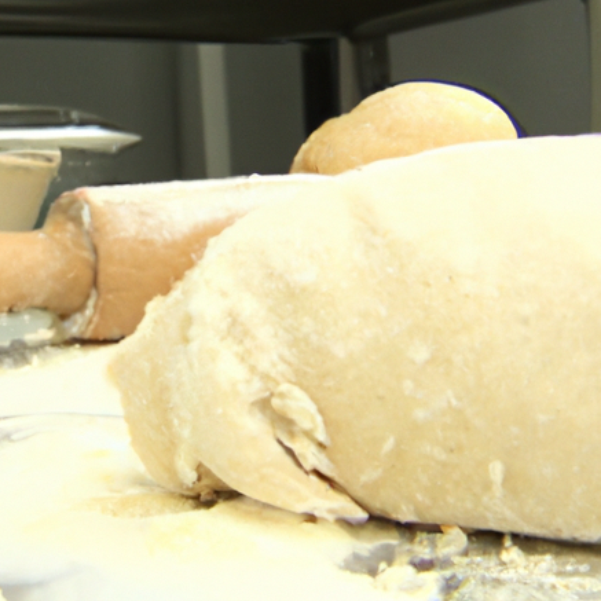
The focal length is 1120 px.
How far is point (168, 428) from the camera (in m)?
0.363
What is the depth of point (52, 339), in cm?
54.0
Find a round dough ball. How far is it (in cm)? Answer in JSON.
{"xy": [403, 127], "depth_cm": 57.0}
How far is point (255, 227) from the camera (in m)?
0.362
